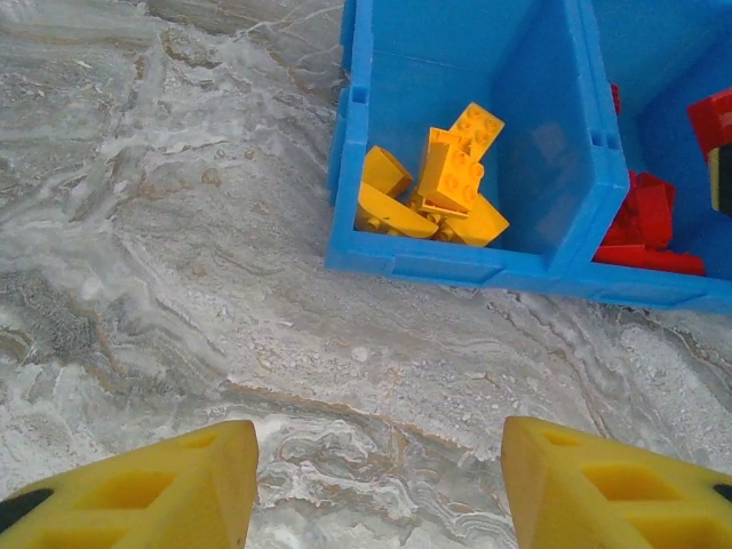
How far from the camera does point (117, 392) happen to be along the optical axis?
265 mm

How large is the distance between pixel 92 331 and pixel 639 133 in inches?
19.21

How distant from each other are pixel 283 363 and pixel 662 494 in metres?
0.25

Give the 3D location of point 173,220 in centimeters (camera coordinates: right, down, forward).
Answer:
(-13.8, -3.8, 31.0)

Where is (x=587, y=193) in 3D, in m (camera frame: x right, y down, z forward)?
(0.123, -0.047, 0.255)

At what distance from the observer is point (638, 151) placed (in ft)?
1.38

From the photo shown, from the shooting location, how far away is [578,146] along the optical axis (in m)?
0.27

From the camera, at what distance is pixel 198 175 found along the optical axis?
32.6 cm

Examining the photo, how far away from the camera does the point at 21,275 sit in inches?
10.93

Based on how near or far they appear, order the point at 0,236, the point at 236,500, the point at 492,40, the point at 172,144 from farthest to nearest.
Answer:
the point at 492,40, the point at 172,144, the point at 0,236, the point at 236,500

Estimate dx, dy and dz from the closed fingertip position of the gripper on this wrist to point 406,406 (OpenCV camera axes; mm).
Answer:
(22, 52, 203)

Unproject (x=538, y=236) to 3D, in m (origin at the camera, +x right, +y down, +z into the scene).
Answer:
(0.112, -0.026, 0.301)

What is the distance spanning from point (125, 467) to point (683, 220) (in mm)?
427

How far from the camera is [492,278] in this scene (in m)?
0.30

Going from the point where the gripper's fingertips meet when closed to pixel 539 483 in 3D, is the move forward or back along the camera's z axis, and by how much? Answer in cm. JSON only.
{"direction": "back", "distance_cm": 2.0}

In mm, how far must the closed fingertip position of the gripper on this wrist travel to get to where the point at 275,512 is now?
203

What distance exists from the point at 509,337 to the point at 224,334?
0.20 m

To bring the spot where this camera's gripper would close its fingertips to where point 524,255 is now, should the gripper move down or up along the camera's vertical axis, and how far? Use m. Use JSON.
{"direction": "up", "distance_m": 0.048}

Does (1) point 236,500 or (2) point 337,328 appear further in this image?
(2) point 337,328

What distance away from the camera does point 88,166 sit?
31.1cm

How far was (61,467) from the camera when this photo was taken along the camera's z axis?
0.25 meters

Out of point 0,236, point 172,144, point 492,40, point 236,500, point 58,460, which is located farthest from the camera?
point 492,40

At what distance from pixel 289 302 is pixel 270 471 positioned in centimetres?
10.6

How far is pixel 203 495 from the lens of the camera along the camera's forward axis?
0.220 feet

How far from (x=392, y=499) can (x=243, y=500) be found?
21.4cm

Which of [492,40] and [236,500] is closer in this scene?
[236,500]
